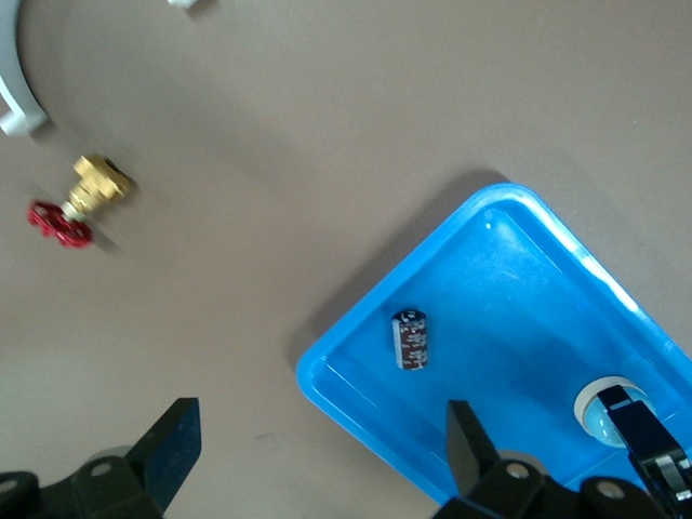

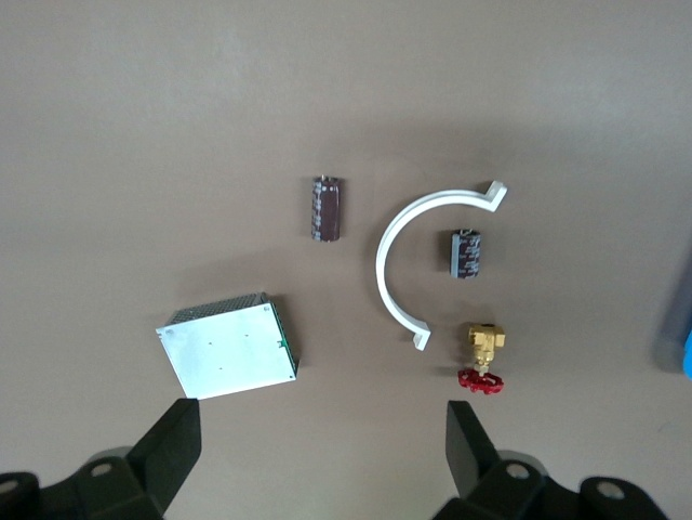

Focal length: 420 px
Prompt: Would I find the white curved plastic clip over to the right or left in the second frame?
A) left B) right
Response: B) right

